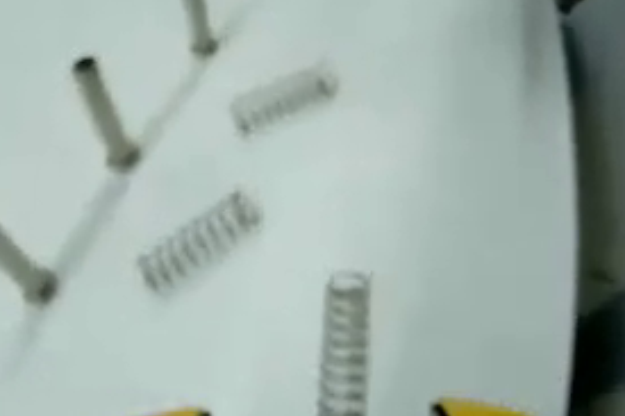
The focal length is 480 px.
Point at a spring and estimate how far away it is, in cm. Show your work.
Pixel: (214, 230)
Endpoints: (147, 279), (255, 204)
Size in pixels = √((255 − 147)² + (279 − 204)²) = 131 px
True size ≈ 5.4 cm
Distance = focal length × true size ÷ size in pixels = 480 × 5.4 ÷ 131 = 19.8 cm
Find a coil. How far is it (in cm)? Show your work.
Pixel: (289, 94)
Endpoints: (235, 118), (333, 76)
Size in pixels = √((333 − 235)² + (118 − 76)²) = 107 px
True size ≈ 5.4 cm
Distance = focal length × true size ÷ size in pixels = 480 × 5.4 ÷ 107 = 24.2 cm
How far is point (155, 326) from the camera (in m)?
0.17
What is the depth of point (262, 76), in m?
0.25
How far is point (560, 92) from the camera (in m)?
0.24
